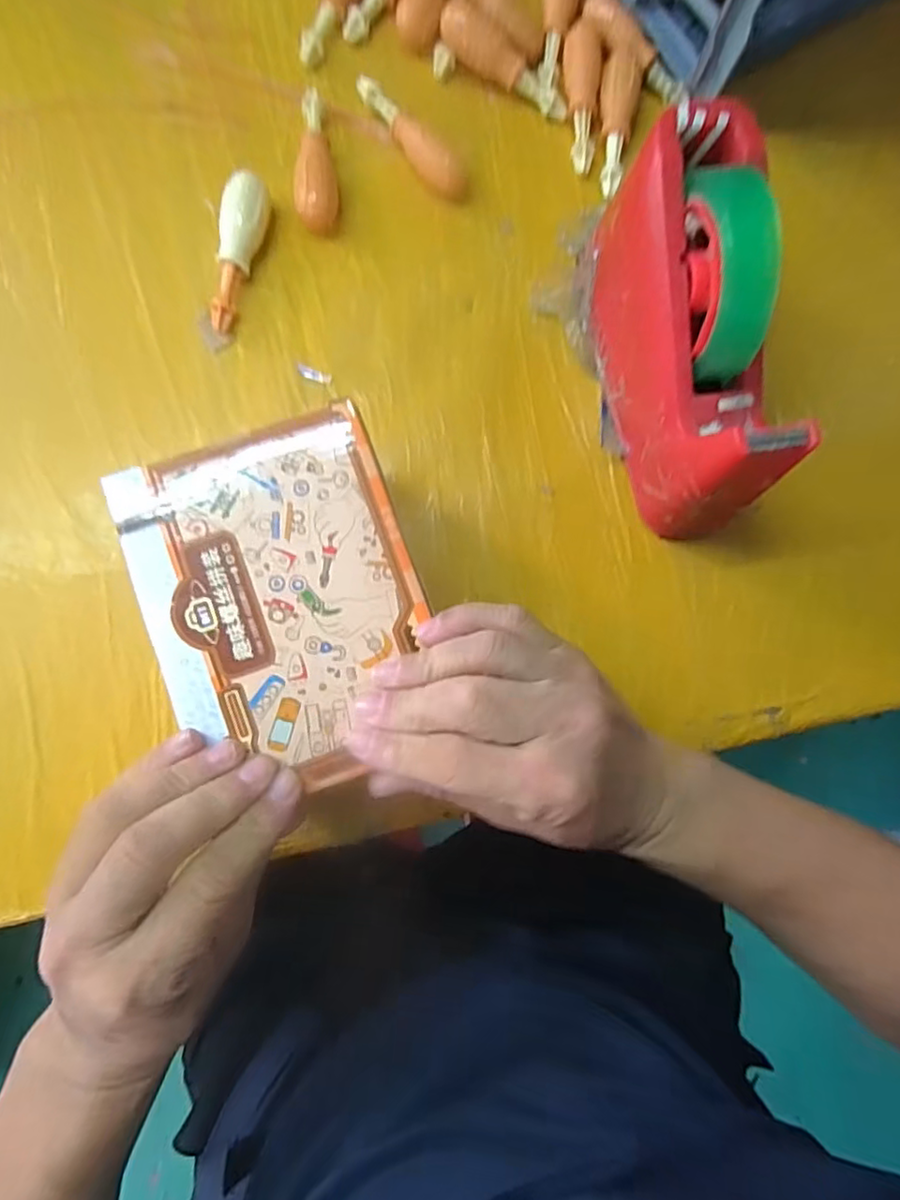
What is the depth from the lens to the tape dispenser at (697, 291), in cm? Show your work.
Opposite edges: (658, 117), (731, 520)
Physical size across the view ≈ 22.6 cm
Size in the image = √((731 − 658)² + (520 − 117)²) = 410 px
Focal length ≈ 610 px
Distance from the camera = focal length × physical size / size in the image = 610 × 22.6 / 410 = 33.6 cm
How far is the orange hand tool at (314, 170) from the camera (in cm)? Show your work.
Opposite edges: (315, 89), (315, 234)
Physical size across the view ≈ 9.2 cm
Size in the image = 234 − 89 = 145 px
Distance from the camera = focal length × physical size / size in the image = 610 × 9.2 / 145 = 38.7 cm
